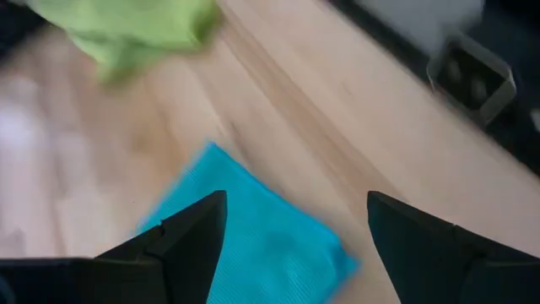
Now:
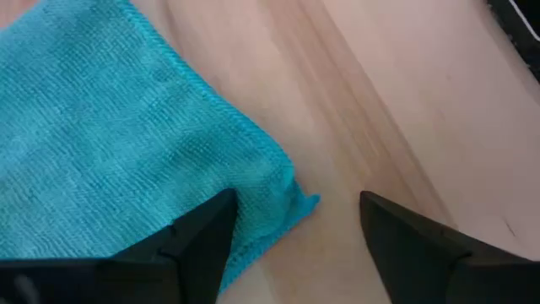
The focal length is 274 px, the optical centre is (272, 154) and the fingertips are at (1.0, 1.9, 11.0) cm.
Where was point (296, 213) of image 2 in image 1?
[346, 270]
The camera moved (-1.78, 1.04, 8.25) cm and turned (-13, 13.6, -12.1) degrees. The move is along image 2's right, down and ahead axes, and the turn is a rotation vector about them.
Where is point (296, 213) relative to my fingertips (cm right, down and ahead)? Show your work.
Same point in image 1: (346, 270)
Lens distortion: small
Without the rotation = (346, 270) rotated by (13, -13.6, 12.1) degrees = (260, 205)
Parallax in x = 260 - 296 = -36 px
Pixels from centre = 260 - 272 = -12 px
Depth = (focal length * move right - pixels from centre * move ahead) / parallax = (274 * (-1.78) - (-12) * 8.25) / (-36) = (-487.72 - (-99)) / (-36) = -388.72 / (-36) = 10.8 cm
Right of the camera = (x - centre x) * depth / focal length = (296 - 272) * 10.8 / 274 = 0.9 cm
Down from the camera = (y - centre y) * depth / focal length = (213 - 154) * 10.8 / 274 = 2.3 cm
Offset = (right, down, depth) - fingertips = (0.9, 2.3, 10.8) - (1.0, 1.9, 11.0) = (-0.1, 0.4, -0.2) cm
If I closed now, would that point be between the fingertips? yes
